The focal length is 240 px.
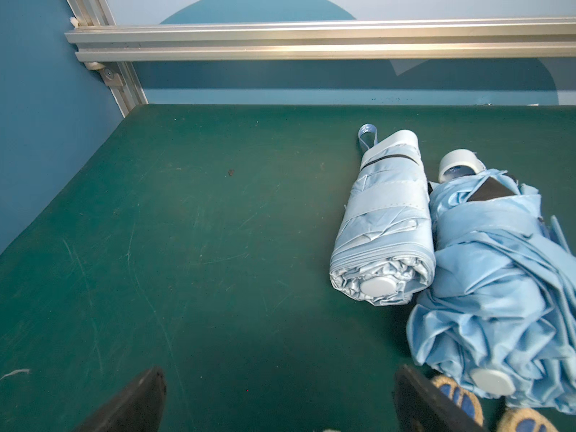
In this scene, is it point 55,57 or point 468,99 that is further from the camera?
point 468,99

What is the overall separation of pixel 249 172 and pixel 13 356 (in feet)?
0.742

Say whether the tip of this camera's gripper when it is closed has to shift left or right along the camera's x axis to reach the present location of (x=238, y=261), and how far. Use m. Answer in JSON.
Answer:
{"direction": "left", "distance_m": 0.037}

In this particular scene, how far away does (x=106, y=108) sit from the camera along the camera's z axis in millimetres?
360

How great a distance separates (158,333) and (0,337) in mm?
113

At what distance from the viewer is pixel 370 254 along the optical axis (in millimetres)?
145

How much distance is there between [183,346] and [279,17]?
0.373 m

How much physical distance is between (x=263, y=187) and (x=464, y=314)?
7.36 inches

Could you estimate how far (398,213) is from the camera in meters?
0.157

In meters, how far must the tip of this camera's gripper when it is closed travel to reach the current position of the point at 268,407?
0.060

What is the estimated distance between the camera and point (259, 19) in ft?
1.104

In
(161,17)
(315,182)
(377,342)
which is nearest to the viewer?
(377,342)

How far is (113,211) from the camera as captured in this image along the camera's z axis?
232 millimetres

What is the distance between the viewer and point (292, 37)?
0.986 ft

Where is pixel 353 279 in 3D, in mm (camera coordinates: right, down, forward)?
(42, 40, 156)

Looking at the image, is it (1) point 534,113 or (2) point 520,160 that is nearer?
(2) point 520,160

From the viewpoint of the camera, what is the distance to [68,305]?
0.170m

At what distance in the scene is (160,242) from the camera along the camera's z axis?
0.676 feet

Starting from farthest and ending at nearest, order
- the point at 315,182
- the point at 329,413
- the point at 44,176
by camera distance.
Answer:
the point at 44,176, the point at 315,182, the point at 329,413

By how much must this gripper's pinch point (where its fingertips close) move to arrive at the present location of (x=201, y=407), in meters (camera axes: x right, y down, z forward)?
(-0.046, 0.045, 0.039)

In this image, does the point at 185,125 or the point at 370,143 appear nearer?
the point at 370,143

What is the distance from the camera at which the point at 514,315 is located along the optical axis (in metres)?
0.105

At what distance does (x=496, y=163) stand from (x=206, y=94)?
0.382m

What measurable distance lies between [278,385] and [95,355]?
0.400ft

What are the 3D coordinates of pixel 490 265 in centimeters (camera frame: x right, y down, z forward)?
(9.8, 2.3, 12.1)

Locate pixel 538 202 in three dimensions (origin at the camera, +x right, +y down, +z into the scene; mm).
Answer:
(163, -8, 166)

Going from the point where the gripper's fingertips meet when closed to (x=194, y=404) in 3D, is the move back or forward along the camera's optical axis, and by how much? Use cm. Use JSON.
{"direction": "forward", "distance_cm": 4.0}
